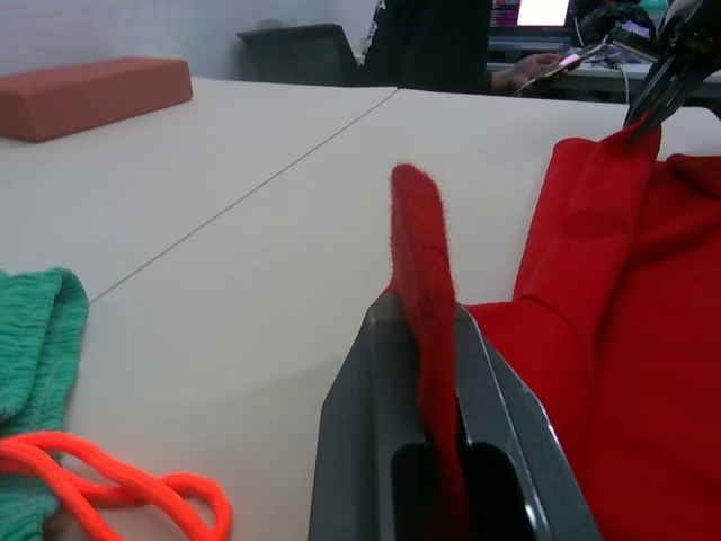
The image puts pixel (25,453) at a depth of 13.1 cm.
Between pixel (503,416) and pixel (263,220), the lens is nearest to pixel (503,416).
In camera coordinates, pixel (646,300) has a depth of 20.8 cm.
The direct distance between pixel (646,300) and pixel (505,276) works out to 6.8 cm.
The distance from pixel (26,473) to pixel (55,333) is 7.9 cm.
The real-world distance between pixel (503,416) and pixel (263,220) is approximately 27.3 cm.
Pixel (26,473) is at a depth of 13.0 cm.
